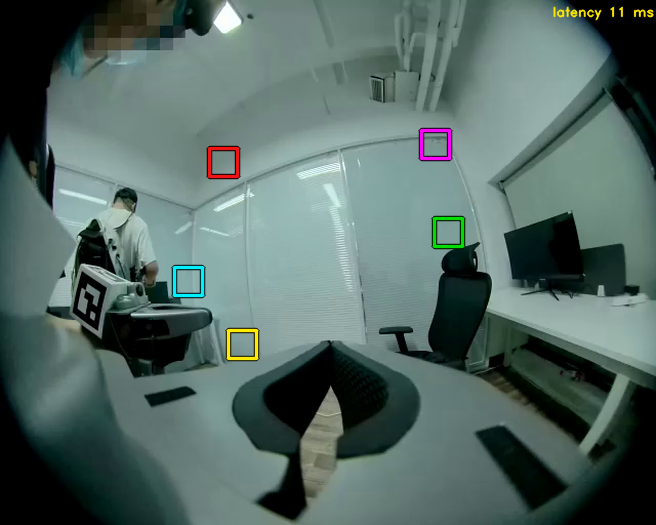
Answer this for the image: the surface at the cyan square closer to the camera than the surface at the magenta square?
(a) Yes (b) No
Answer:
(b)
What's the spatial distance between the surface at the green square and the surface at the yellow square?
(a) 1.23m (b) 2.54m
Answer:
(b)
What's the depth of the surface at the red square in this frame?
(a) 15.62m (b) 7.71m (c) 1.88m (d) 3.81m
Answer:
(c)
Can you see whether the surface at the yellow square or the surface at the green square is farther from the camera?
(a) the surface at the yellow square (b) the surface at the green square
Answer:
(a)
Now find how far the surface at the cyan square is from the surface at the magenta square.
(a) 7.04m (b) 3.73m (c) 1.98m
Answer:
(b)
